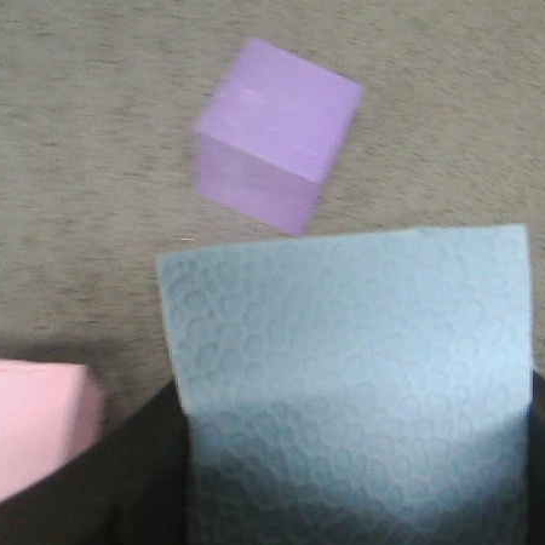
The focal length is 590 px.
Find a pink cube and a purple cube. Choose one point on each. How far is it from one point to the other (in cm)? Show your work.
Pink cube: pixel (34, 412), depth ≈ 20.2 cm
Purple cube: pixel (271, 130), depth ≈ 26.6 cm
Difference across the image ≈ 13.1 cm
Depth difference = 26.6 − 20.2 = 6.4 cm
Straight-line distance = √(difference across the image² + depth difference²) = √(13.1² + 6.4²) = 14.6 cm
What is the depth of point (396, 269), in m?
0.09
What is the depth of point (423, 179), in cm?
34.7
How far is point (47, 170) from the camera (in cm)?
29.8
